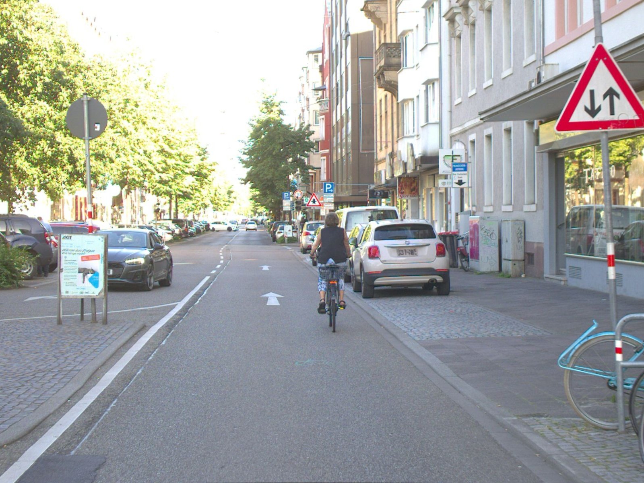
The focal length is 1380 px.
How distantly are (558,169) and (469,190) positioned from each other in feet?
48.5

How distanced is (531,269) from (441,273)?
6727mm

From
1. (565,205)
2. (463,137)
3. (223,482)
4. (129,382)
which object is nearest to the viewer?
(223,482)

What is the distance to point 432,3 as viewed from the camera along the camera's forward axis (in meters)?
53.9

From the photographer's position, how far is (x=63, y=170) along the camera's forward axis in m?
55.3

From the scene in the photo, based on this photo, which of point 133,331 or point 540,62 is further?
point 540,62

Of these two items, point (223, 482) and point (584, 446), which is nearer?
point (223, 482)

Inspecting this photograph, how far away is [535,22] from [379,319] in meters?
13.5

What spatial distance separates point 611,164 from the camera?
3081 cm

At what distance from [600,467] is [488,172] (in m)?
33.6

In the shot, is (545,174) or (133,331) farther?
(545,174)

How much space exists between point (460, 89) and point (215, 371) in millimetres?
33502

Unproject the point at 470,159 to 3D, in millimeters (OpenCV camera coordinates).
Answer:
(4582, -2513, 42617)

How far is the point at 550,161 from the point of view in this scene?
106 feet

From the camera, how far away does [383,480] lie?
8391 millimetres

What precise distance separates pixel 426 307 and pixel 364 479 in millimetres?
16404

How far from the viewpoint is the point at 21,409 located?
11.1 m

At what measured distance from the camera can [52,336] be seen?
57.2 feet

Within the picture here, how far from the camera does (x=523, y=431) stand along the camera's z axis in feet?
34.7

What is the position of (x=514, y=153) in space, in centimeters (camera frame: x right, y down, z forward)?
(510, -233, 3670)

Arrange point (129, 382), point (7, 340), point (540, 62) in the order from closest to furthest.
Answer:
point (129, 382), point (7, 340), point (540, 62)

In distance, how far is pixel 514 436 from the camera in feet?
34.4

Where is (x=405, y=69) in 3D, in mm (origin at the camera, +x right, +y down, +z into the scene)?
(3647, -7500, 60605)
